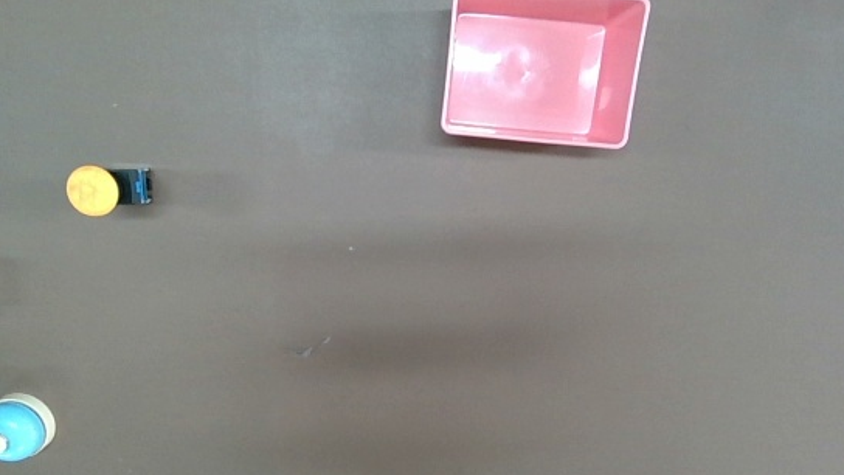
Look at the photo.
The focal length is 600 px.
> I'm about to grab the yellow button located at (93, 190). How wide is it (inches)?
I'd say 1.5 inches.
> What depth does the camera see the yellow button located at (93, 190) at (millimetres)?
463 millimetres from the camera.
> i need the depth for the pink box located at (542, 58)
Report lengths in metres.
About 0.508 metres from the camera.
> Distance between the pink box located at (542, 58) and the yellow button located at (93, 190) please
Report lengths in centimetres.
roughly 38.0 centimetres
